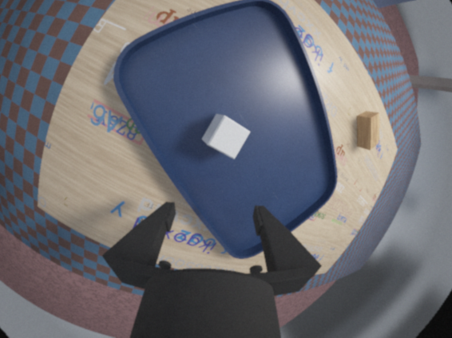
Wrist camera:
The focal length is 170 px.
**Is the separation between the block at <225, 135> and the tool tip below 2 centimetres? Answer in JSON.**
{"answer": false}

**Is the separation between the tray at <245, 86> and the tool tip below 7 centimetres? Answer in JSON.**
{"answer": false}

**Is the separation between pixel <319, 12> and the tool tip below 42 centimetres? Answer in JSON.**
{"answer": true}

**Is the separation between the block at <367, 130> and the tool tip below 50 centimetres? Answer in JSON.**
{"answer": true}

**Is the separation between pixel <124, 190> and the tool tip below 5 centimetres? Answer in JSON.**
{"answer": false}

